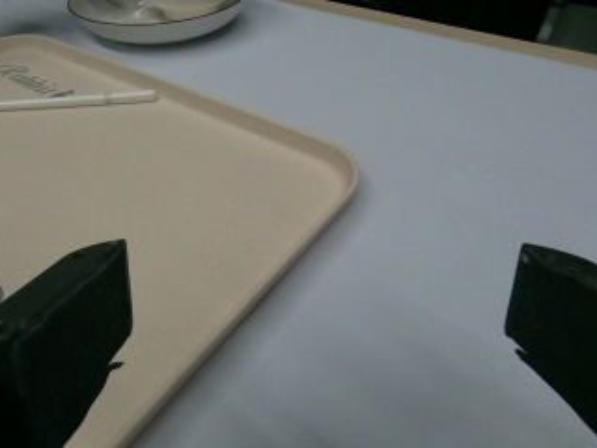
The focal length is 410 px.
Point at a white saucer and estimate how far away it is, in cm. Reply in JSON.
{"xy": [161, 28], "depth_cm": 35.8}
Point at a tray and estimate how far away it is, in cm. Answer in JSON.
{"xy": [178, 174], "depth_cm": 24.5}
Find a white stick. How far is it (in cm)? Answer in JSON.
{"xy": [142, 96], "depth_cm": 30.4}
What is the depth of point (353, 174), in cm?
22.9
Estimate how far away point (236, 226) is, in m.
0.214
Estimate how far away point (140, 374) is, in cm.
16.1
